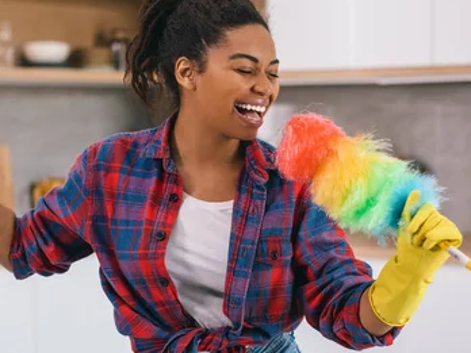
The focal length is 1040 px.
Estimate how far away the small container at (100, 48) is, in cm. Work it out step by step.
Edges: (100, 30), (100, 67)
Actual size ≈ 14.3 cm
Apparent size = 67 - 30 = 37 px
Distance from the camera = focal length * actual size / apparent size = 1040 * 14.3 / 37 = 401.9 cm
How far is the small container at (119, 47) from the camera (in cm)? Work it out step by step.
Edges: (122, 28), (115, 70)
Actual size ≈ 17.0 cm
Apparent size = sqrt((122 - 115)^2 + (70 - 28)^2) = 43 px
Distance from the camera = focal length * actual size / apparent size = 1040 * 17.0 / 43 = 411.2 cm
